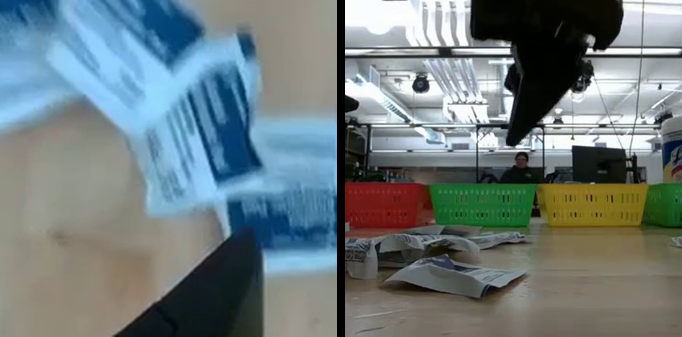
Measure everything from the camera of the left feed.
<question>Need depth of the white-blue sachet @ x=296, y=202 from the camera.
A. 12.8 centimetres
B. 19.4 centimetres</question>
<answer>B.</answer>
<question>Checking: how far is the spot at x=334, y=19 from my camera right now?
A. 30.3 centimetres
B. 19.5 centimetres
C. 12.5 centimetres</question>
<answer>B.</answer>
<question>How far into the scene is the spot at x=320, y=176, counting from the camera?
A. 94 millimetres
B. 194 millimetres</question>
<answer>B.</answer>
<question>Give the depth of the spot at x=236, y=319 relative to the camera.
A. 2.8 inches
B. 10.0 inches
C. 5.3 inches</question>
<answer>A.</answer>
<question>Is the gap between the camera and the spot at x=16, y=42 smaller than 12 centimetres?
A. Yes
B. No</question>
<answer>B.</answer>
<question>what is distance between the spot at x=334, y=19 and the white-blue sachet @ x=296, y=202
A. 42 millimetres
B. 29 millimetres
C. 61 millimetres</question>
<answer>C.</answer>
